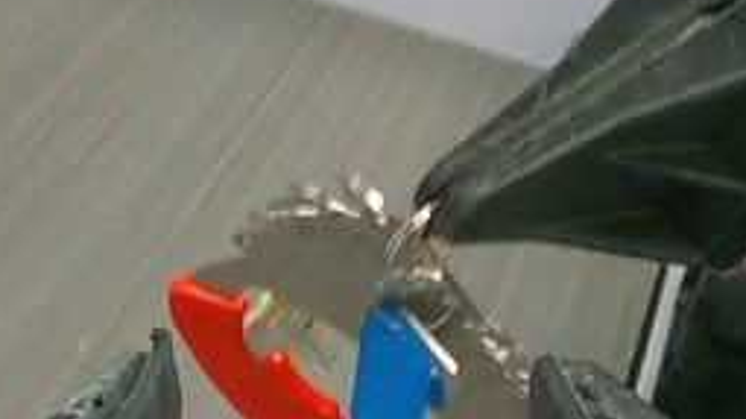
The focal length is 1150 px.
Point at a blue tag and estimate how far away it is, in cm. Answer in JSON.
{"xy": [399, 379], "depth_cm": 26.6}
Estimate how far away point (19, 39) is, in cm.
82.5
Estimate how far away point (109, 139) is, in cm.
75.9
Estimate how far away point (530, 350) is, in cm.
67.0
